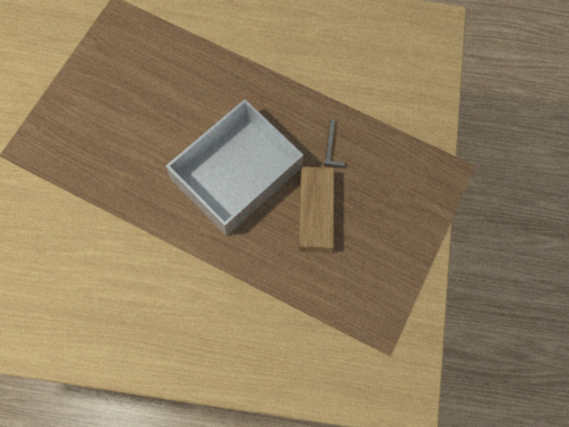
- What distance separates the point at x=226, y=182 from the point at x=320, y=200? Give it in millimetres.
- ~125 millimeters
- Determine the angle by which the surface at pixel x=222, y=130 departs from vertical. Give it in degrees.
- ~1 deg
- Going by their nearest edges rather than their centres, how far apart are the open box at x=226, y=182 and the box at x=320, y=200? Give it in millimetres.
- ~4 millimeters
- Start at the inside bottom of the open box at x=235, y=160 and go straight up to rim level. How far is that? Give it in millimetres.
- ~41 millimeters
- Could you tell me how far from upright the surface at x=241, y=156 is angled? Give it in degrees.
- ~90 deg
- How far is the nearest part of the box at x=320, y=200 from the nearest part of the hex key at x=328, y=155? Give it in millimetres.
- ~9 millimeters
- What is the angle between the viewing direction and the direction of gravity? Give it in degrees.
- ~18 deg
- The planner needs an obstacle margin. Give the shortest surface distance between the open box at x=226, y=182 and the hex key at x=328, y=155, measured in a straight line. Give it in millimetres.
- ~29 millimeters
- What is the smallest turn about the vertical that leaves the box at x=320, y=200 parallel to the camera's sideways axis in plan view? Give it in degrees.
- ~88 deg
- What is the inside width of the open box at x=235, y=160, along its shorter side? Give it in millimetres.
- ~100 millimeters
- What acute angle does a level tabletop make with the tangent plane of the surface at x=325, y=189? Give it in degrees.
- ~0 deg
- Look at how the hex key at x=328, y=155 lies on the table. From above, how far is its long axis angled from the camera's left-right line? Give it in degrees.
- ~83 deg
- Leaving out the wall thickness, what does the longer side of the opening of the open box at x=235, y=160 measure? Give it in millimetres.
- ~127 millimeters
